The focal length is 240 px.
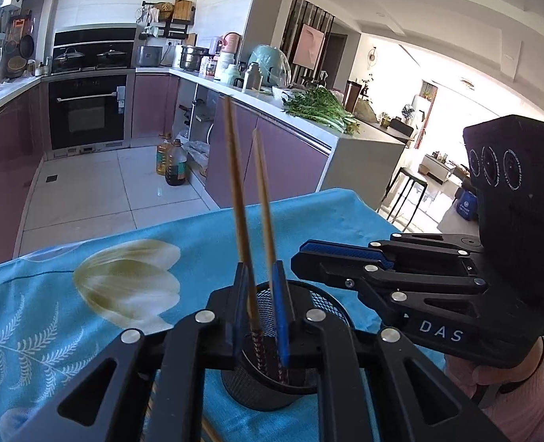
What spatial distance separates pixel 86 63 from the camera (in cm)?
133.3

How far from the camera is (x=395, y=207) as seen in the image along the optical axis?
109.34 inches

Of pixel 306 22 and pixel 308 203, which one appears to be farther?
pixel 306 22

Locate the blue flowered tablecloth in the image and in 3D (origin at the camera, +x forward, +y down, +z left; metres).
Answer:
(58,287), at (0.178, 0.077, 0.225)

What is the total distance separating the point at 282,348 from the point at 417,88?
22.901 ft

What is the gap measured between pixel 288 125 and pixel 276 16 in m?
1.306

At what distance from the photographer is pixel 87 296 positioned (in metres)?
0.192

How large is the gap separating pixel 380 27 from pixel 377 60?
812mm

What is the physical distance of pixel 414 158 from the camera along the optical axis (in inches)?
174.36

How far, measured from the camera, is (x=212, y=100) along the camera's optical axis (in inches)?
53.67

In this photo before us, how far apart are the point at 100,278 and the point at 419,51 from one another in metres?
5.696

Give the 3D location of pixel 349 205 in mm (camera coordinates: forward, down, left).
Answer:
(500, -32, -165)

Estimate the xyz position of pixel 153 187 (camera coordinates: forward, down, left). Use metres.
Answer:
(1.622, -0.236, 0.862)

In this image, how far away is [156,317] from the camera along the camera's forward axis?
0.214 meters

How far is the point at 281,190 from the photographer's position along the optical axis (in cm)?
95.1

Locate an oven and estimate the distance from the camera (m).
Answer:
(88, 111), 1.507 m

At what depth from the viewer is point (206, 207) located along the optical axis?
5.290ft

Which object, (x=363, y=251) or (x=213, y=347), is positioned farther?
(x=363, y=251)

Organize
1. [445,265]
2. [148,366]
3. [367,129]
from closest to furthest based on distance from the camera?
[148,366]
[445,265]
[367,129]

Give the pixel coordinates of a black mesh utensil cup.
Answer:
[298,380]
